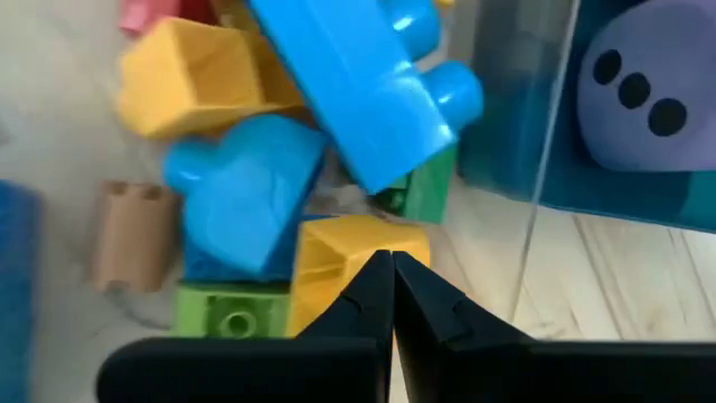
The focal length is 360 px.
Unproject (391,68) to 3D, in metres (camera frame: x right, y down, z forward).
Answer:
(0.011, -0.047, 0.125)

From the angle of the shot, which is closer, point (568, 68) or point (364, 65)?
point (364, 65)

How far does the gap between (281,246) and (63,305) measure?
0.119m

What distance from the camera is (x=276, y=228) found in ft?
0.467

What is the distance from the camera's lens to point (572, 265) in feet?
0.747

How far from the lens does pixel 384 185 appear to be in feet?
0.430

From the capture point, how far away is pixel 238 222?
14.0cm

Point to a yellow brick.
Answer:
(335, 252)

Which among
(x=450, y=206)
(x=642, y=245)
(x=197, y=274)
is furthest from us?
(x=642, y=245)

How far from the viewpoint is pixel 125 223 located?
151 millimetres

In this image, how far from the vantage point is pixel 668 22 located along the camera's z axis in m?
0.168

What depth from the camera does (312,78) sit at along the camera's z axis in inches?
4.86

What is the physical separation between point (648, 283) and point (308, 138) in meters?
0.248

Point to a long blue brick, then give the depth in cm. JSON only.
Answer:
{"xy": [358, 83], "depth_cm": 12.5}

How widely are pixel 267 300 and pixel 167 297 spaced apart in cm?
6.6

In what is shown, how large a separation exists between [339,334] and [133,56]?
13.1 centimetres

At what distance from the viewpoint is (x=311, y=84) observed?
0.124m

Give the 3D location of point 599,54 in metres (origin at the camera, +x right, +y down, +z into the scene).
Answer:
(0.136, -0.085, 0.203)

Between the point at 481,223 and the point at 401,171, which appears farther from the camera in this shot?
the point at 481,223
